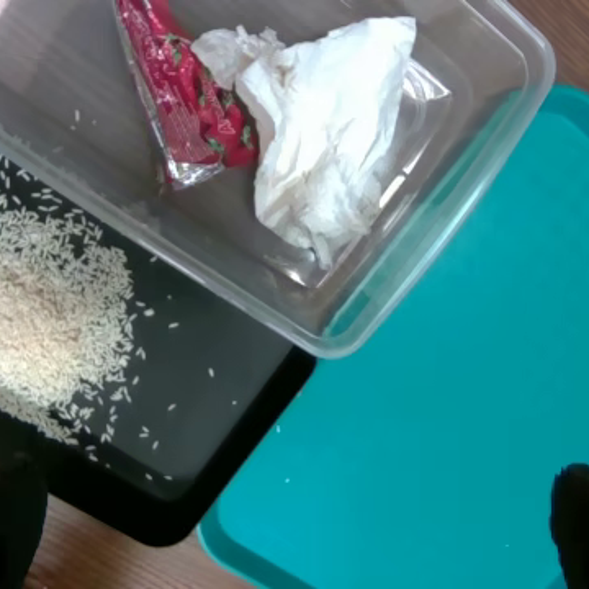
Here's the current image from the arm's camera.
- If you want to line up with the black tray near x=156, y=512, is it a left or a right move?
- Left
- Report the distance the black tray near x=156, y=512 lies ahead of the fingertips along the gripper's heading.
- 20.6 cm
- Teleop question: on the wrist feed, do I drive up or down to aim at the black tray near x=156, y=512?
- Down
